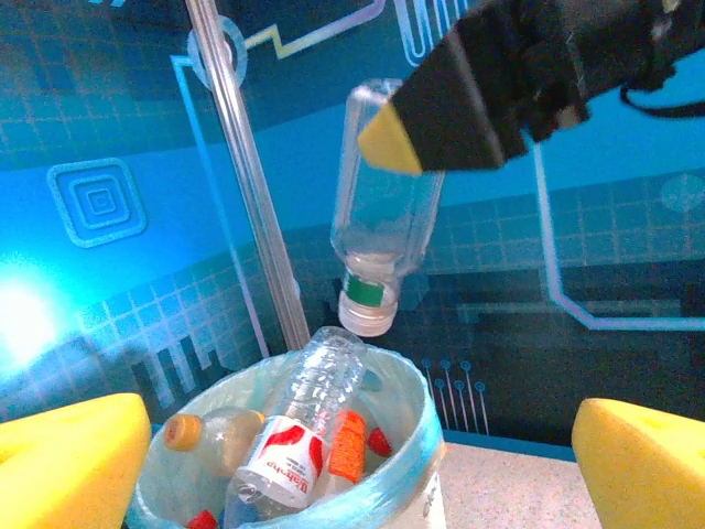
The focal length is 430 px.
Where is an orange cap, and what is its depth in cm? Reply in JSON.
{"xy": [182, 434], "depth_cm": 36.8}
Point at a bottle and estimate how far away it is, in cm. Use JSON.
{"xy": [272, 485], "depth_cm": 32.9}
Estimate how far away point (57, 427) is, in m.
0.075
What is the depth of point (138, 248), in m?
0.644
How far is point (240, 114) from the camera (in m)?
0.779
